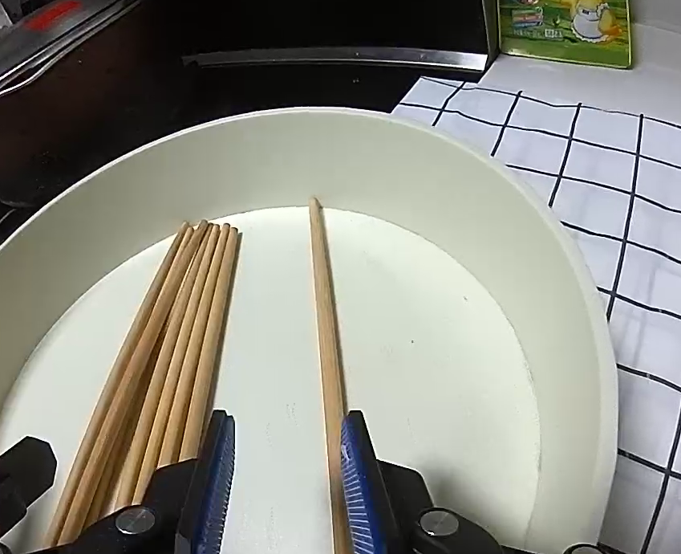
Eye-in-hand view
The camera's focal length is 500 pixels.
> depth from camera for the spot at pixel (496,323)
It's about 19.1 centimetres away.
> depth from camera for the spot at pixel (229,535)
It's about 15.4 centimetres away.
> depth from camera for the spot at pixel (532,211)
It's about 15.4 centimetres away.
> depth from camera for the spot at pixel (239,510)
It's about 16.0 centimetres away.
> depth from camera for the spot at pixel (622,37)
It's about 34.5 centimetres away.
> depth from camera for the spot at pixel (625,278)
It's about 21.9 centimetres away.
